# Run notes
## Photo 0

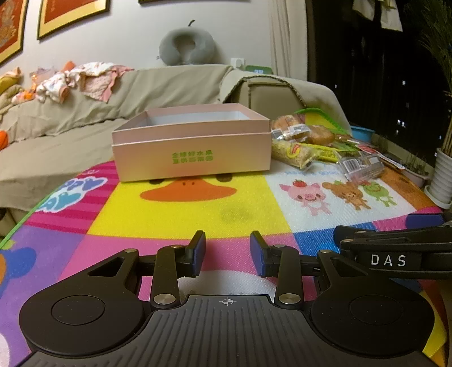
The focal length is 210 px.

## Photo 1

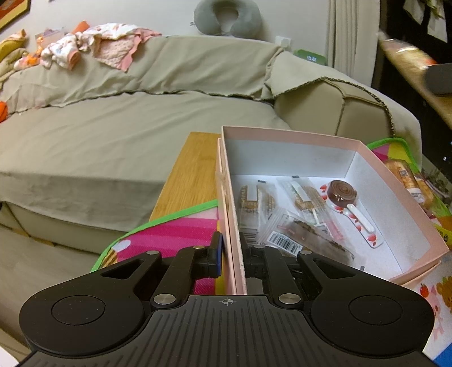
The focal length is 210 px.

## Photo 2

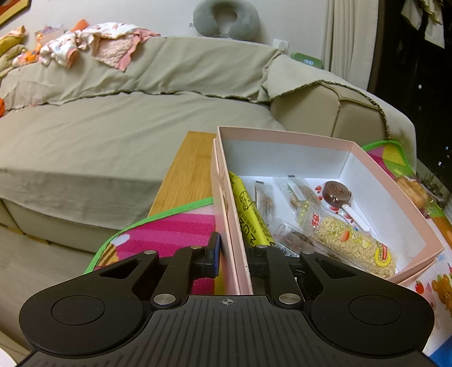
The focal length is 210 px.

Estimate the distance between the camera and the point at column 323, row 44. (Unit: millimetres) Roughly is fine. about 796 millimeters
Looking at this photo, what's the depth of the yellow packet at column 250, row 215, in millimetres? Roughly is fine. about 169 millimeters
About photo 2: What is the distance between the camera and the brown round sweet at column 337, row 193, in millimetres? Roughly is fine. about 246 millimeters
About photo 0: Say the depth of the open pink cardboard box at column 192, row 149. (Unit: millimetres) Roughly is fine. about 245 millimeters
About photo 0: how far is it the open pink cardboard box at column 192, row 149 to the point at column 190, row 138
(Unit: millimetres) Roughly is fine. about 14 millimeters
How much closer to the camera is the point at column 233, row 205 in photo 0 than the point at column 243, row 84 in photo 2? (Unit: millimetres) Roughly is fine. 641 millimeters
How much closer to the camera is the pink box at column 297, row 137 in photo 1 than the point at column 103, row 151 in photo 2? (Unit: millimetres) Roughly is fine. 211 millimeters
